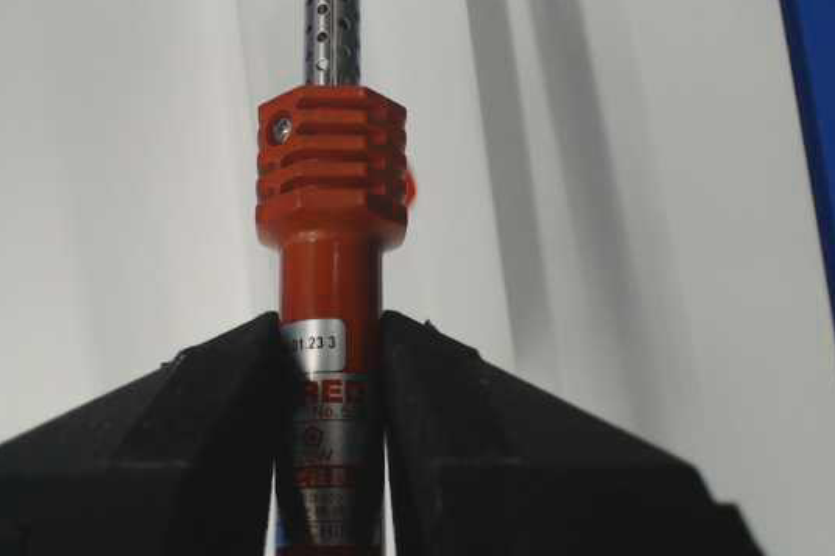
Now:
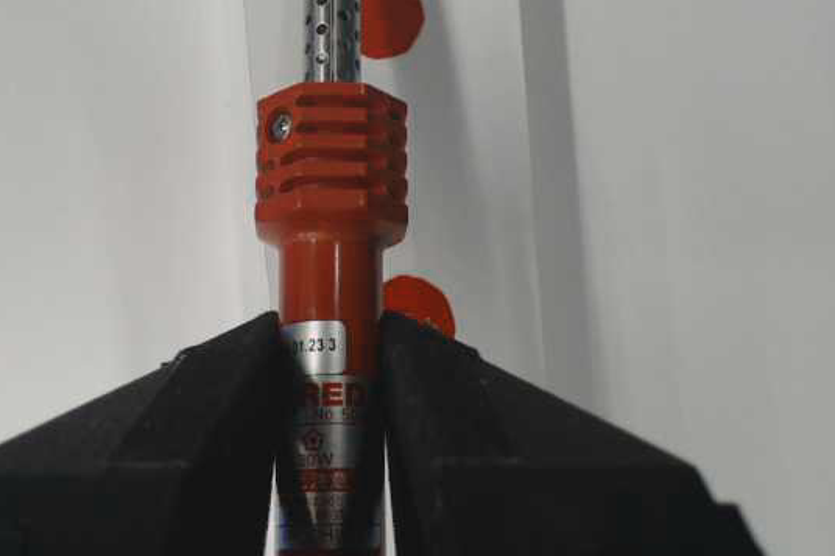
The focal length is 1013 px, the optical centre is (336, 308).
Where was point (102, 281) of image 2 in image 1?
[118, 181]
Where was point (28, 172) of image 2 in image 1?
[55, 93]
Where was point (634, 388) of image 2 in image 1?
[581, 252]
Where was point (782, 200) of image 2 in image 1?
[697, 85]
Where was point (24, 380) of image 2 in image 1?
[54, 269]
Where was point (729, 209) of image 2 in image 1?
[652, 95]
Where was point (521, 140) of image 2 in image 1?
[464, 36]
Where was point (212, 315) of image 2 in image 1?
[213, 206]
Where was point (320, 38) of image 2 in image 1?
moved
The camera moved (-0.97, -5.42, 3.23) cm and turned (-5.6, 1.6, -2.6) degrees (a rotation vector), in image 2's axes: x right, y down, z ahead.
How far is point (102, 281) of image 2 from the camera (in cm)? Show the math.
Same point in image 1: (118, 181)
Lens distortion: small
With the camera's turn undone = (118, 181) rotated by (5.6, -1.6, 2.6) degrees = (92, 67)
Shift in y = 67 - 281 = -214 px
Pixels from centre = 67 - 308 = -241 px
Depth = (focal length · move down - pixels from centre · move ahead) / shift = (1013 · (-5.42) - (-241) · 3.23) / (-214) = (-5490.46 - (-778.43)) / (-214) = -4712.03 / (-214) = 22.0 cm
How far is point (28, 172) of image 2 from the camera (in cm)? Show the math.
Same point in image 1: (55, 93)
Lens distortion: small
With the camera's turn undone = (55, 93) rotated by (5.6, -1.6, 2.6) degrees = (29, -29)
Shift in y = -29 - 172 = -201 px
Pixels from centre = -29 - 308 = -337 px
Depth = (focal length · move down - pixels from centre · move ahead) / shift = (1013 · (-5.42) - (-337) · 3.23) / (-201) = (-5490.46 - (-1088.51)) / (-201) = -4401.95 / (-201) = 21.9 cm
